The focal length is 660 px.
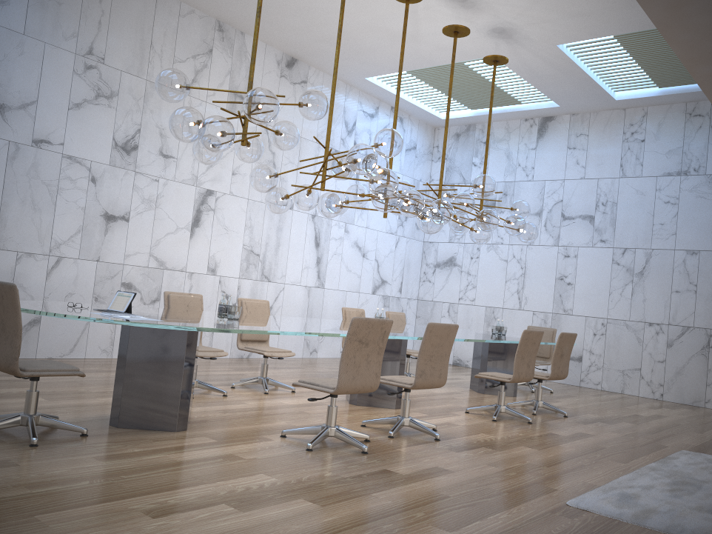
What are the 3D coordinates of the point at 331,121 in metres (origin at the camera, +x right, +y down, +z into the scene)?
(-0.25, -1.43, 6.48)

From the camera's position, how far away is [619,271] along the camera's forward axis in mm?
11479

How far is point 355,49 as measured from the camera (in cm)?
1025

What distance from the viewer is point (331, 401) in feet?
16.6

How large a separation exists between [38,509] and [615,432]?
590 centimetres

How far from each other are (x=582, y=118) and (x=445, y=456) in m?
9.04

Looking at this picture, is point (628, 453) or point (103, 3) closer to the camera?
point (628, 453)

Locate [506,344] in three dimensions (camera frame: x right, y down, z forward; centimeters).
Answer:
(210, 108, 919)

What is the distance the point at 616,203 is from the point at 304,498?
31.8 ft

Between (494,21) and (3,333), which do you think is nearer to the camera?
(3,333)

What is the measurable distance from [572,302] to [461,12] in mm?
5784

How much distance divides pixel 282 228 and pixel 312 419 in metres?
5.42

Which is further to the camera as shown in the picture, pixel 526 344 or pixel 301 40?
pixel 301 40

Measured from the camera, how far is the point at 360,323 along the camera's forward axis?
4.78 m

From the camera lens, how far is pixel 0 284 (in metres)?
4.10

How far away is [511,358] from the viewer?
30.2 feet

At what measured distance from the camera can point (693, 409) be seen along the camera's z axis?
9964 millimetres

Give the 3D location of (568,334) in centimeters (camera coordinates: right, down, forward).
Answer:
(251, 80, 778)

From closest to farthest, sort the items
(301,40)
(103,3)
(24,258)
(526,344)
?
(526,344) → (24,258) → (103,3) → (301,40)

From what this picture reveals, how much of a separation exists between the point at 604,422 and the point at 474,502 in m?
4.40

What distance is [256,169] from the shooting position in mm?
6405

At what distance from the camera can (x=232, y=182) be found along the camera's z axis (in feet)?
32.9

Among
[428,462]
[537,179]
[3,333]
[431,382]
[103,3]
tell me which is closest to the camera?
[3,333]
